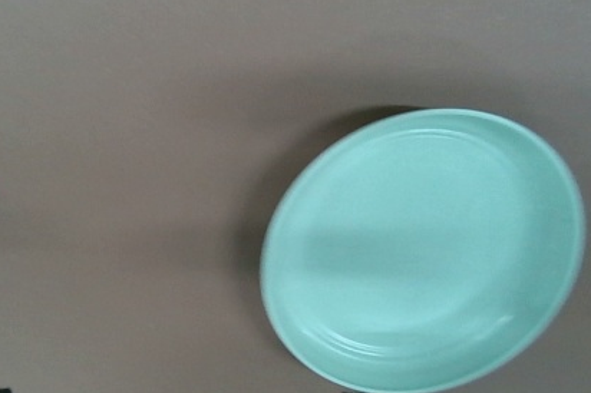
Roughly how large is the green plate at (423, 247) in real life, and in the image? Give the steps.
Physical size: about 19.9 cm
Opposite edges: (266, 303), (580, 199)
Size in the image = sqrt((580 - 266)^2 + (303 - 199)^2) = 331 px
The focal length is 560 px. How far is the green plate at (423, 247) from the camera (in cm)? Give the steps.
Distance = focal length * physical size / size in the image = 560 * 19.9 / 331 = 33.7 cm
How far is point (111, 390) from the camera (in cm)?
40.3
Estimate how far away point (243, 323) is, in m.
0.38
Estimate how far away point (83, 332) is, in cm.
38.4
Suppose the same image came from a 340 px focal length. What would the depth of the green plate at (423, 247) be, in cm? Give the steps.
Distance = focal length * physical size / size in the image = 340 * 19.9 / 331 = 20.4 cm
